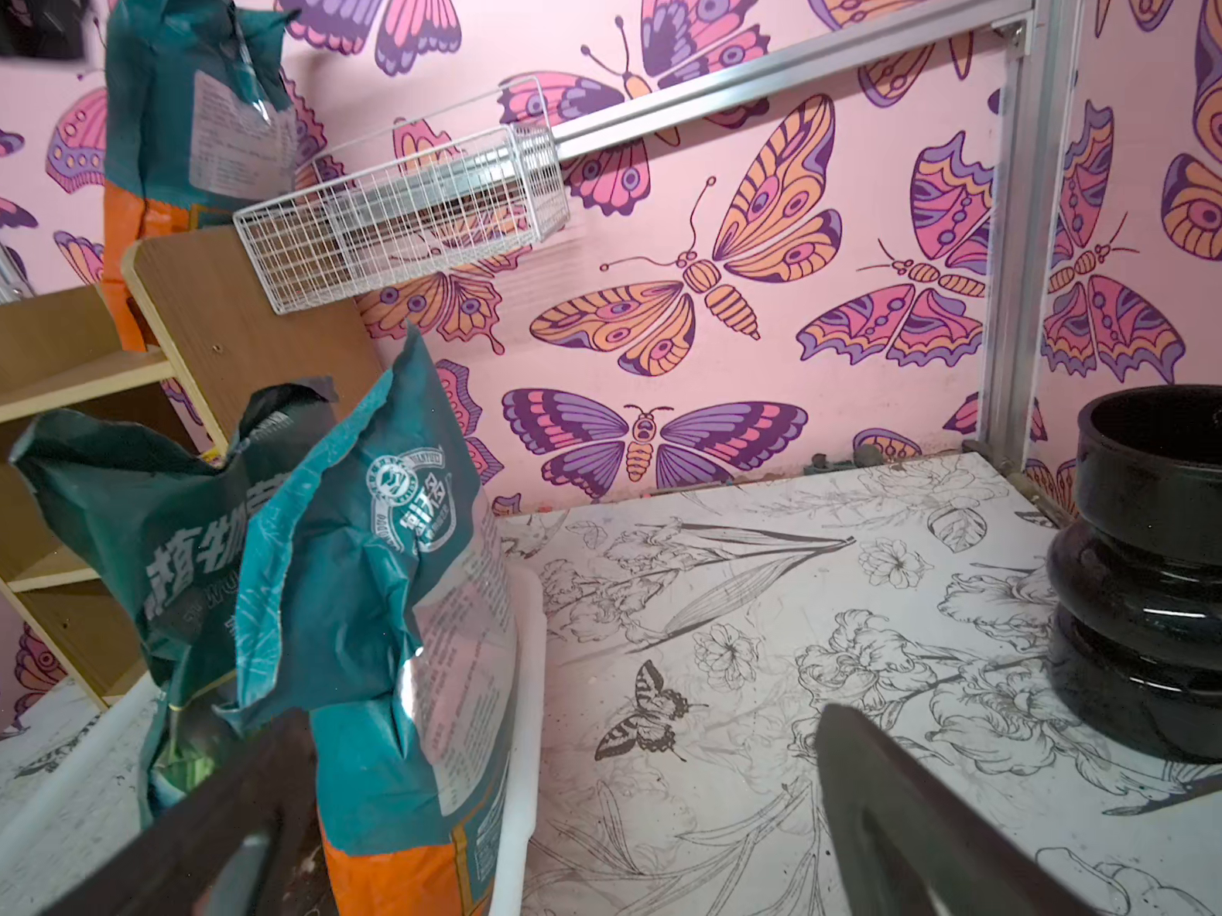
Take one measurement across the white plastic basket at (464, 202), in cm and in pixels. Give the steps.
True span ≈ 30.9 cm
Edges: (256, 272), (559, 167)
Span in the image = √((559 - 256)² + (272 - 167)²) = 321 px
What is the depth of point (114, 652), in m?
0.582
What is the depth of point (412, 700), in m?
0.208
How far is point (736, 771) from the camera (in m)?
0.355
